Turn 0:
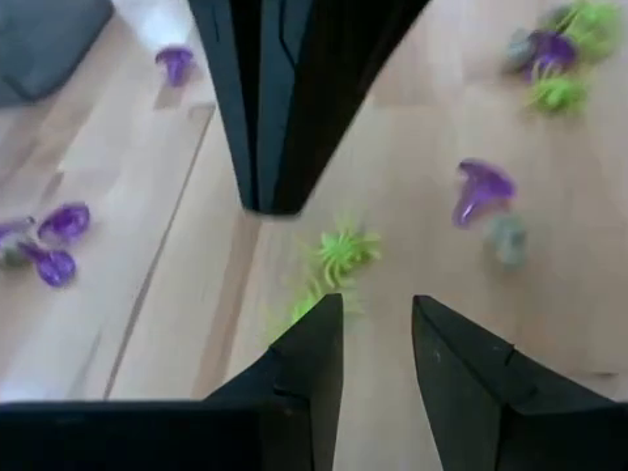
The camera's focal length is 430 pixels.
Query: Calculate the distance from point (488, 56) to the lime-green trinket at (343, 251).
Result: The distance is about 12.6 centimetres.
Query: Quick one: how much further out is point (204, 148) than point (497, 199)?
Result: Something like 6.1 centimetres.
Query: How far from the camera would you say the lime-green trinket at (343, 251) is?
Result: It's about 16.0 centimetres away.
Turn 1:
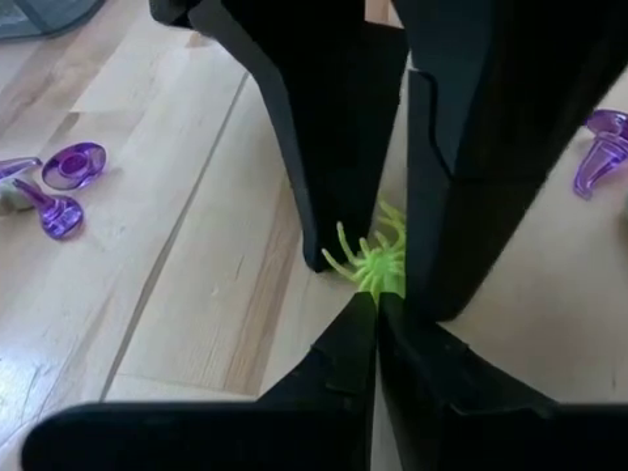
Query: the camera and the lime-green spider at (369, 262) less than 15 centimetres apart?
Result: Yes
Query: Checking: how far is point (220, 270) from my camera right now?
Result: Estimated at 13.2 centimetres.
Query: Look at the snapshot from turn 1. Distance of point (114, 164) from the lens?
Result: Somewhere near 17.4 centimetres.
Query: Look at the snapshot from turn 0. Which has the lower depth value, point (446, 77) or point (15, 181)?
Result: Point (446, 77) is closer to the camera.
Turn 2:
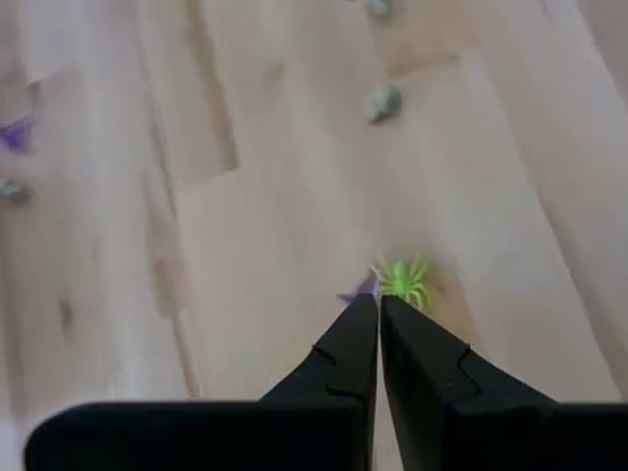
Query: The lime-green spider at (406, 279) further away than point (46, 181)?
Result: No
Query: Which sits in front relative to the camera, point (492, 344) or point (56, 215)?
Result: point (492, 344)
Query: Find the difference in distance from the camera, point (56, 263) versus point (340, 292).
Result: Estimated 5.7 centimetres.
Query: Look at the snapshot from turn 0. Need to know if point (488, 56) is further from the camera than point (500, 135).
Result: Yes
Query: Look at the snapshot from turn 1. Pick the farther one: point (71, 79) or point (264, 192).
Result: Point (71, 79) is farther.
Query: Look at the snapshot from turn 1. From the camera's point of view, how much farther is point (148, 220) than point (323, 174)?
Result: Close to 3.7 centimetres.
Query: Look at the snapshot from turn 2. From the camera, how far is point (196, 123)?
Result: 24.0 centimetres from the camera.
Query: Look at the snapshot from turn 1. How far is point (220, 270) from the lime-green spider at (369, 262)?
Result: Around 4.7 centimetres, point to point.
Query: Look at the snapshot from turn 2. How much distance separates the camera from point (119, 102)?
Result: Roughly 26.0 centimetres.
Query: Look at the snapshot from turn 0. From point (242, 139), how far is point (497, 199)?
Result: About 10.3 centimetres, straight-line.
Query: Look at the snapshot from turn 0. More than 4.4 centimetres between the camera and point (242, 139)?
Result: Yes
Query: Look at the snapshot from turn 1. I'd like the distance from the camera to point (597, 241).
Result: I'd say 10.6 centimetres.
